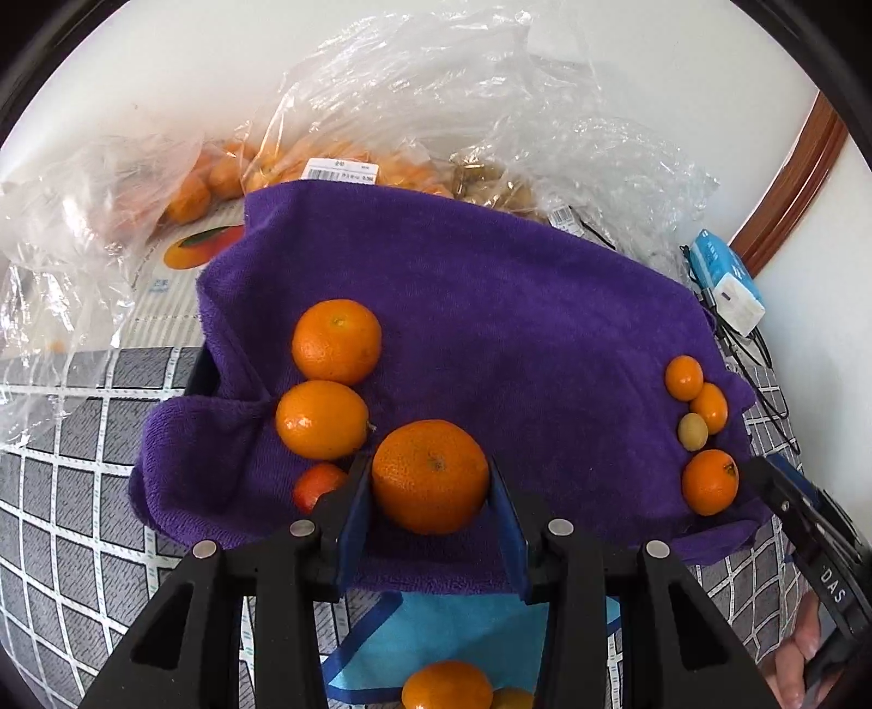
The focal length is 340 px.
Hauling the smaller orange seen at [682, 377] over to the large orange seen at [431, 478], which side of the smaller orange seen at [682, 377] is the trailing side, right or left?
Right
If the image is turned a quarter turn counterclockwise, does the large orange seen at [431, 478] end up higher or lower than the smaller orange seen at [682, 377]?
Lower
